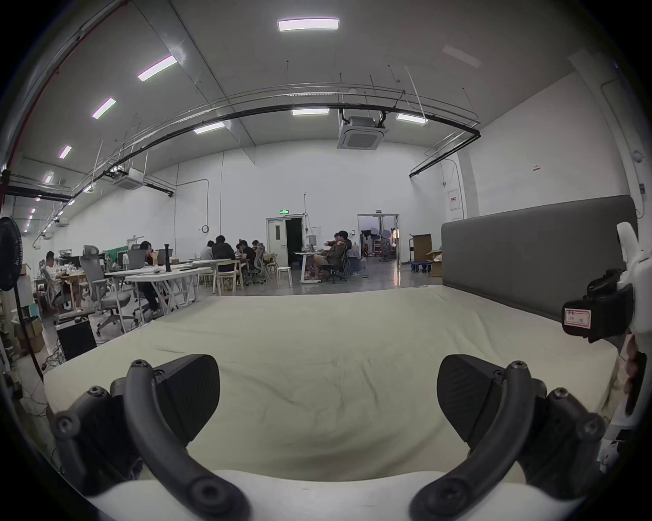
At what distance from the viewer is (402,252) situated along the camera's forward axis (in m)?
7.467

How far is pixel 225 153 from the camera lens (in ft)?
22.160

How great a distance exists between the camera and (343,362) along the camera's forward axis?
531 millimetres

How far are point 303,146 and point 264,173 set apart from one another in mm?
1947

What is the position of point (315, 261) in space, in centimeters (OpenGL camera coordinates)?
(-25.5, -0.6, -450.5)

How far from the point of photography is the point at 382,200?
23.860 ft

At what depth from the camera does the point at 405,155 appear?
7.137m

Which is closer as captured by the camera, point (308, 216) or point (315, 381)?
point (315, 381)

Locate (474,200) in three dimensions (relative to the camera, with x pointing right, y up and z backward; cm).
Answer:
(604.8, 247.1, -613.8)

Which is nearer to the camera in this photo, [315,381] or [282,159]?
[315,381]

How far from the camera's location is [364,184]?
23.605ft

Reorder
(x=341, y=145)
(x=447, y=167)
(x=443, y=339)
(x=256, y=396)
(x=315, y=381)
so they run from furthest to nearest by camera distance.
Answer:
1. (x=447, y=167)
2. (x=341, y=145)
3. (x=443, y=339)
4. (x=315, y=381)
5. (x=256, y=396)

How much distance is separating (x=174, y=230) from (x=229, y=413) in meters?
9.296

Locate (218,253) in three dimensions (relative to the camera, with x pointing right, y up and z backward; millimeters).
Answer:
(-2339, 157, -3791)

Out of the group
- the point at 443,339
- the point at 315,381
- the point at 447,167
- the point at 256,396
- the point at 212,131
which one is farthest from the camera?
the point at 447,167

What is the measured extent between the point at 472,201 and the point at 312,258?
6838 mm

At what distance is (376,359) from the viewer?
21.02 inches

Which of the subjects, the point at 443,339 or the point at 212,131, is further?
the point at 212,131

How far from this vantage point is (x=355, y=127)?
3374 mm

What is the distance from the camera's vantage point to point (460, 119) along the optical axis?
423.5cm

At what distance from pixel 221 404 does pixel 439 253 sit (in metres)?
5.307

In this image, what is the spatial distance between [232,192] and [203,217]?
1.604 meters

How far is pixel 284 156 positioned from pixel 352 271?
524.1cm
